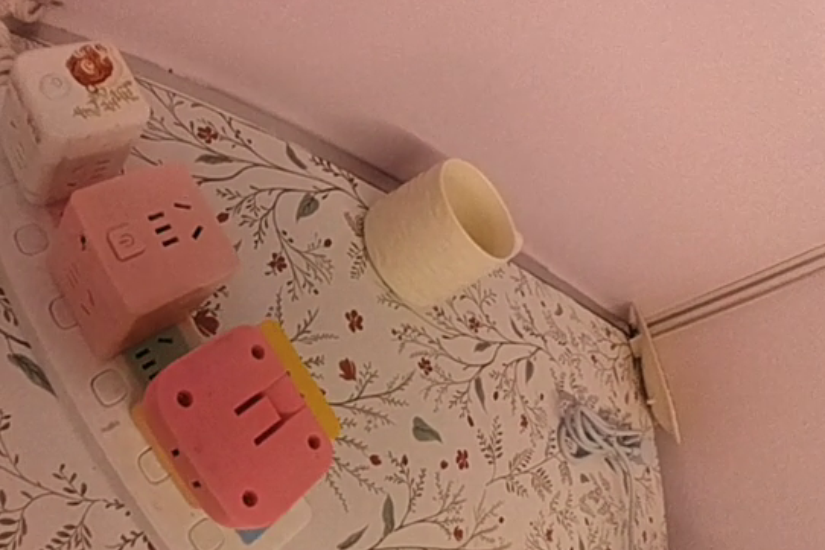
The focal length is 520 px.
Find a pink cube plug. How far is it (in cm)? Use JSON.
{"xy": [238, 425], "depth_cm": 17.4}
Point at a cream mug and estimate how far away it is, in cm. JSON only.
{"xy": [443, 235], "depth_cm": 35.9}
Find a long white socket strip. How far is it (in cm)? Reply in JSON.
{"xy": [215, 547], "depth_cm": 23.0}
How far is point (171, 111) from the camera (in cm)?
32.8
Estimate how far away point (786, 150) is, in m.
0.391
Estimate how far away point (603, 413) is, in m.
0.605
